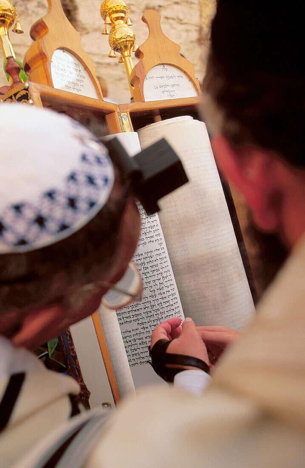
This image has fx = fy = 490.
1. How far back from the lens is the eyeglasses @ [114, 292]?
73.3 centimeters.
